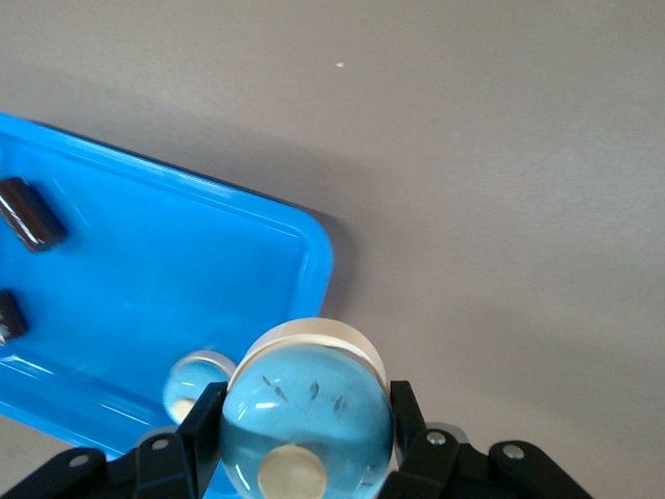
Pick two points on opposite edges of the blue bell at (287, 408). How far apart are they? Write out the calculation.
True size ≈ 5.3 cm
Edges: (222, 408), (391, 408)
Size in the image = 391 - 222 = 169 px
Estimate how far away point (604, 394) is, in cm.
29.1
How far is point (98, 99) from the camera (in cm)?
32.3
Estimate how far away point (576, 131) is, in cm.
26.5
